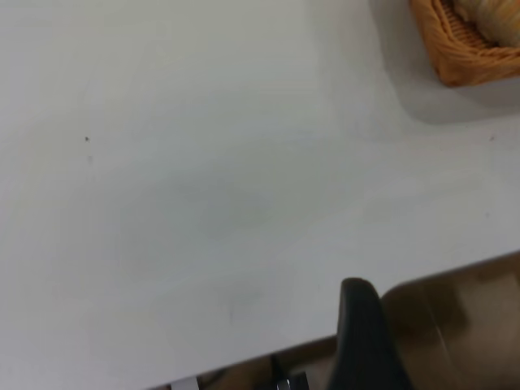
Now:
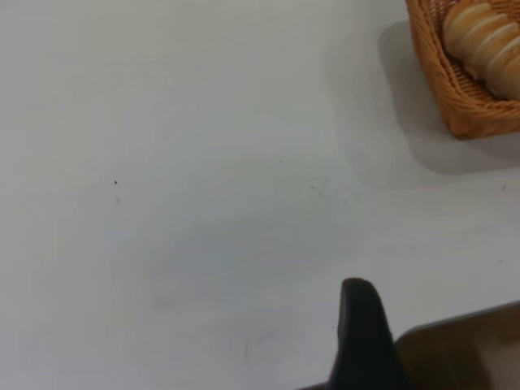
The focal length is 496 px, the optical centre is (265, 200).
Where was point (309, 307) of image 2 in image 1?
[295, 267]
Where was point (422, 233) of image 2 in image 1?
[409, 188]
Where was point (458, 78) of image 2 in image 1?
[449, 21]
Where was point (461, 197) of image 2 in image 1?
[449, 149]
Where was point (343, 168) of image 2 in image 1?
[328, 120]
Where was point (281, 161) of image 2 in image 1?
[263, 113]
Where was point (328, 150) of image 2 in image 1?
[312, 101]
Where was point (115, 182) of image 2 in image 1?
[86, 139]
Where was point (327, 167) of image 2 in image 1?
[312, 120]
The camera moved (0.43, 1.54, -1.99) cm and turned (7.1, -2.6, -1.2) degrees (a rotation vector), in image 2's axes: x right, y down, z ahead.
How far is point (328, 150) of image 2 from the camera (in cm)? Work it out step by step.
In image 1: (312, 101)
Lens distortion: small
With the camera's turn undone = (312, 101) rotated by (-7.1, 2.6, 1.2) degrees = (335, 165)
Disparity in y = 165 - 150 = 15 px
Pixels from centre = 165 - 200 = -35 px
Depth = (focal length * move down - pixels from centre * move ahead) / disparity = (496 * 1.54 - (-35) * (-1.99)) / 15 = (763.84 - 69.65) / 15 = 694.19 / 15 = 46.3 cm
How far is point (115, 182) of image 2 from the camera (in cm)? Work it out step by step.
In image 1: (86, 139)
Lens distortion: small
With the camera's turn undone = (86, 139) rotated by (-7.1, 2.6, 1.2) degrees = (113, 198)
Disparity in y = 198 - 182 = 16 px
Pixels from centre = 198 - 200 = -2 px
Depth = (focal length * move down - pixels from centre * move ahead) / disparity = (496 * 1.54 - (-2) * (-1.99)) / 16 = (763.84 - 3.98) / 16 = 759.86 / 16 = 47.5 cm
